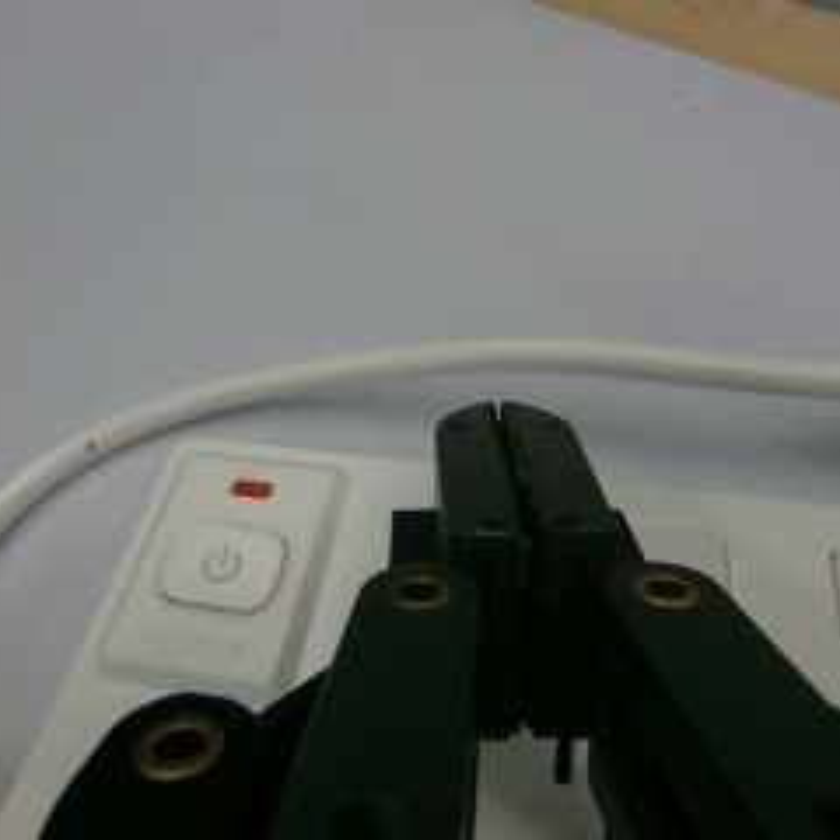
If something struck the power button @ (225, 561) on its left as seen in the photo, would the power button @ (225, 561) move toward the middle or the edge of the frame? the middle
Where should a robot be, left or right of the power button @ (225, 561), to pull it away from the side edge of the picture it's nearest? right
